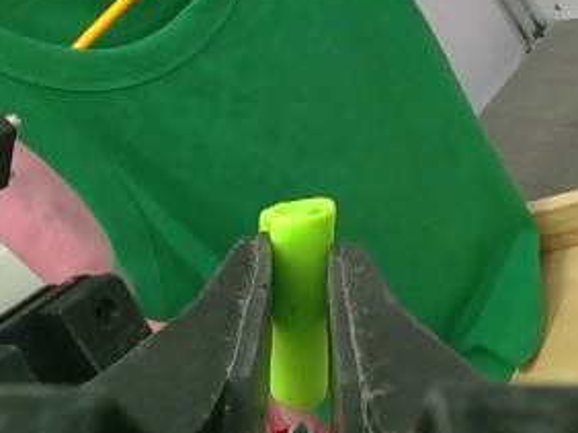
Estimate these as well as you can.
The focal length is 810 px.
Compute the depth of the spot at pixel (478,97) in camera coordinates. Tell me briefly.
Approximately 1002mm.
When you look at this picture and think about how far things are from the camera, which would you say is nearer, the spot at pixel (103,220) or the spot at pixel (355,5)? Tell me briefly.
Should be the spot at pixel (103,220).
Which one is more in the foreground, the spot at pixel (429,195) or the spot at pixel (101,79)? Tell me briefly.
The spot at pixel (101,79), it seems.
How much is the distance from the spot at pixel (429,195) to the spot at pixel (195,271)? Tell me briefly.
Close to 189mm.
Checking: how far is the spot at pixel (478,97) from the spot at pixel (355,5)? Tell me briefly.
I get 523mm.
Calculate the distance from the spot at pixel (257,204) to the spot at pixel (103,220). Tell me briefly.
Close to 99mm.
